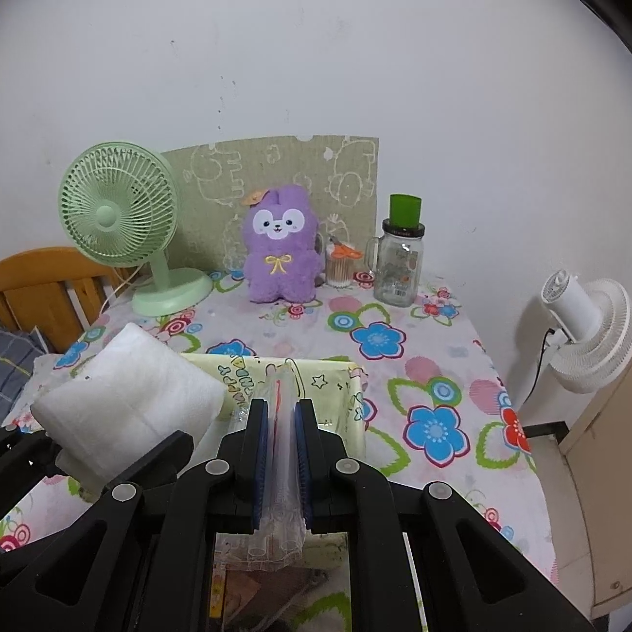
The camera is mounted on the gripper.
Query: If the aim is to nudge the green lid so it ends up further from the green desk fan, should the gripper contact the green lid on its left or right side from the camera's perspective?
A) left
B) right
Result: A
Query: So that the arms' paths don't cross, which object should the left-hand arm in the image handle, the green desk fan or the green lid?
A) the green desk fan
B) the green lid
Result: A
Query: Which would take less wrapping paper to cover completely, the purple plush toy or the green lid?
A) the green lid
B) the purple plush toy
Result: A
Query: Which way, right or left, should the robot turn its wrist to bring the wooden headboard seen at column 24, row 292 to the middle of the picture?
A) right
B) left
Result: B
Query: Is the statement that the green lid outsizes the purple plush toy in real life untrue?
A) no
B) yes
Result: B
